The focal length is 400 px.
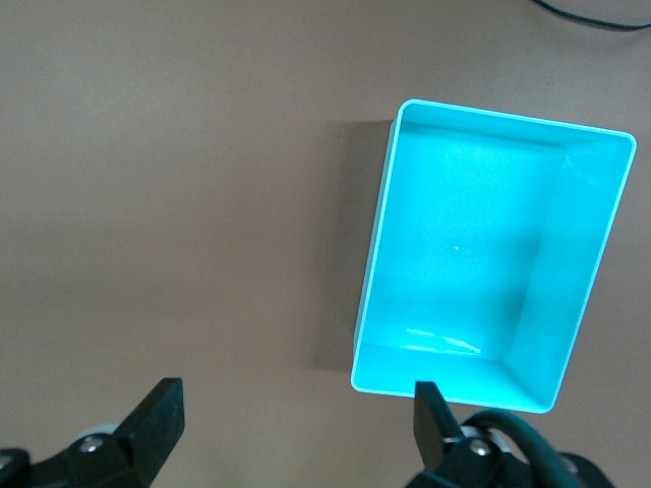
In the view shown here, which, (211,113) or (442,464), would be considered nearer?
(442,464)

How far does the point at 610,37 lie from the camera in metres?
0.460

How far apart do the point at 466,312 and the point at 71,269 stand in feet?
1.755

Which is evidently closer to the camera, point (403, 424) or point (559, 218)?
point (559, 218)

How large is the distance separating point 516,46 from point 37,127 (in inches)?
23.17

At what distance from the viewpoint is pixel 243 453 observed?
0.586 metres

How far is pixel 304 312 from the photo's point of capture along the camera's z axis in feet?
1.757

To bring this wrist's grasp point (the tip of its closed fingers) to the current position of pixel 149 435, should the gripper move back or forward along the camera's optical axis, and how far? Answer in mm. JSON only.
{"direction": "back", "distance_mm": 43}

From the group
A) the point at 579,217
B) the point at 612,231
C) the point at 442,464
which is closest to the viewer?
the point at 442,464

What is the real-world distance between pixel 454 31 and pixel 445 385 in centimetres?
42.6

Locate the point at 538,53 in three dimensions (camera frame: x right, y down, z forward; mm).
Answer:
(250, -229, 463)

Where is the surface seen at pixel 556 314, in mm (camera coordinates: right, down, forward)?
(281, 85, 479)

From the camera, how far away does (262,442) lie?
58.1 cm

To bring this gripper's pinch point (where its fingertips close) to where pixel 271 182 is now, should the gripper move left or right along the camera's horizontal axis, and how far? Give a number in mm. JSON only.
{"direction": "left", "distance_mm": 61}

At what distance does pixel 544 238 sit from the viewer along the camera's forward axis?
51.3 cm

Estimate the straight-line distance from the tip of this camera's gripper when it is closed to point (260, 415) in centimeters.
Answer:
45.7

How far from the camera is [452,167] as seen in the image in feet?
1.618

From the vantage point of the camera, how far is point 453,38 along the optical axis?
45.9 centimetres

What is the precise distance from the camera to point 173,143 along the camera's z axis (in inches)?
19.11

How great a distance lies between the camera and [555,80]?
1.542ft

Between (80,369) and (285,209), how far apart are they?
0.374 meters

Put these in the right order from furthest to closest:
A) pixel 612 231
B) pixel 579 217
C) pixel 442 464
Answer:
1. pixel 612 231
2. pixel 579 217
3. pixel 442 464

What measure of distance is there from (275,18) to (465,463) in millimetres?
488

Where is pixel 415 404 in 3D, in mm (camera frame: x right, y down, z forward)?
(32, 58, 144)

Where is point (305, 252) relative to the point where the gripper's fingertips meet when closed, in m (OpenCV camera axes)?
(-0.018, -0.051, 0.353)

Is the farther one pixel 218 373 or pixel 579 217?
pixel 218 373

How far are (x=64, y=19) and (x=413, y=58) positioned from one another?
41.0 centimetres
